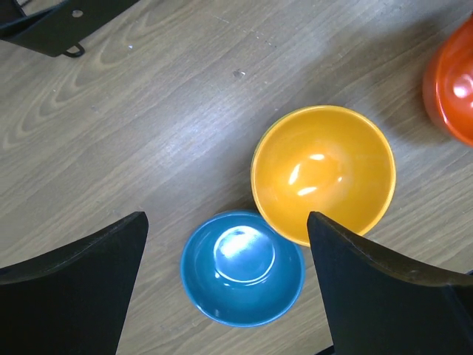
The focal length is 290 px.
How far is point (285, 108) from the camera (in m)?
0.28
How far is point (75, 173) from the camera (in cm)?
30.7
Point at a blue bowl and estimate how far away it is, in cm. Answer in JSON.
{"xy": [244, 273], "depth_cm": 31.1}
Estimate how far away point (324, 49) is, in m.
0.27
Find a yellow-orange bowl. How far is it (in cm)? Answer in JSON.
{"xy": [324, 159], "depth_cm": 26.1}
